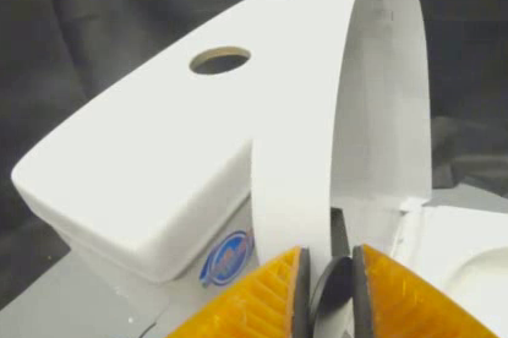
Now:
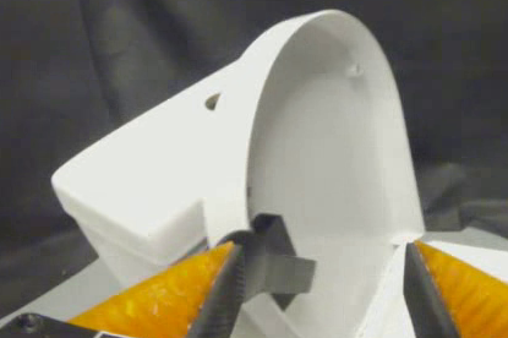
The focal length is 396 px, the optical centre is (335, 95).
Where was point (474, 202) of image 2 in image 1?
[466, 157]
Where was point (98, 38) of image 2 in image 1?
[65, 3]
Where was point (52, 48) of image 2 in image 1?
[17, 18]
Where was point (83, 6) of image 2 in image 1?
out of view
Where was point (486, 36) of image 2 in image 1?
out of view
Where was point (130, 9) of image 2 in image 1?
out of view
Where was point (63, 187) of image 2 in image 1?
[29, 185]
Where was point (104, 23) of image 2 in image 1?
out of view
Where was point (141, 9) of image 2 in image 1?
out of view
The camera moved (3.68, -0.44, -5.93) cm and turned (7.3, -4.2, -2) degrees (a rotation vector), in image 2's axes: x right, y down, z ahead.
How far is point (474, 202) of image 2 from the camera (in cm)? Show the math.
Match in image 1: (466, 157)
Lens distortion: too large to triangulate
Estimated depth ≈ 109.3 cm
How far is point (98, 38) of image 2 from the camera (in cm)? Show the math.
Match in image 1: (65, 3)
Lens distortion: too large to triangulate
Estimated depth ≈ 104.9 cm
